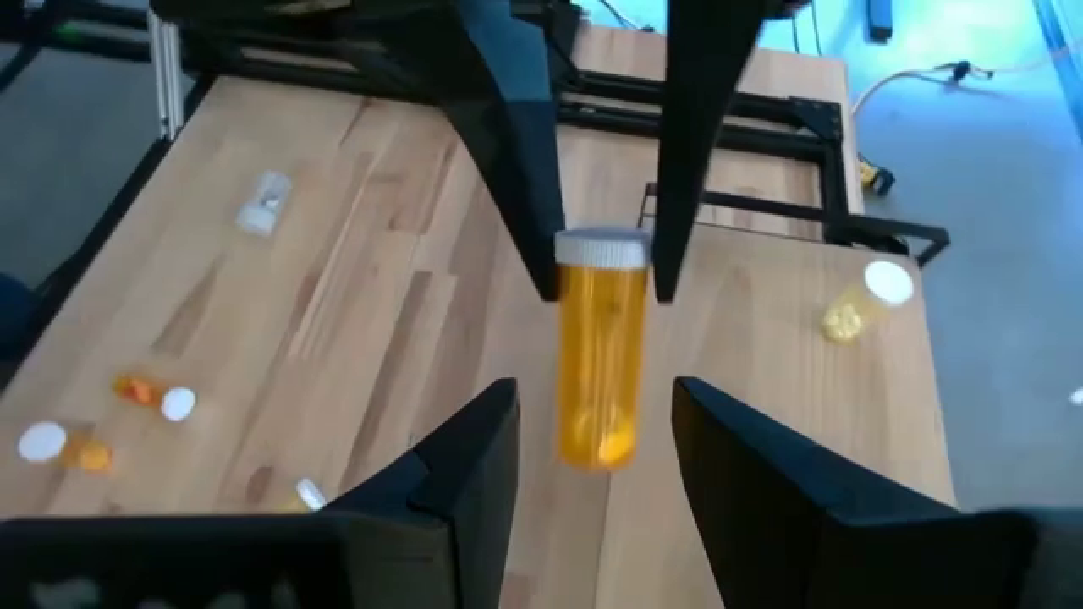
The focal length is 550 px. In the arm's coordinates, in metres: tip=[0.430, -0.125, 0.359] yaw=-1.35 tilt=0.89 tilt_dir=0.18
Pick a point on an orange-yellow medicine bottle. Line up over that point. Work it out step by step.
Orange-yellow medicine bottle: pixel (603, 254)
Going straight down, the gripper lands at: (544, 564)
Error right in the image: about 0.003 m
Error up in the image: about 0.039 m
Image right, in the arm's axes = (cos(yaw), sin(yaw)) = (cos(-1.35), sin(-1.35)) = (0.219, -0.976)
Image up, in the arm's axes = (-sin(yaw), cos(yaw)) = (0.976, 0.219)
Move = error right * image right + error up * image up = 0.003 * (0.219, -0.976) + 0.039 * (0.976, 0.219) = (0.039, 0.006) m
Target = tip + move = (0.430, -0.125) + (0.039, 0.006) = (0.469, -0.119) m
Length of the move = sqrt(0.039^2 + 0.006^2) = 0.039 m
Lined up already (within 0.02 m)? 0.039 >= 0.02, so no
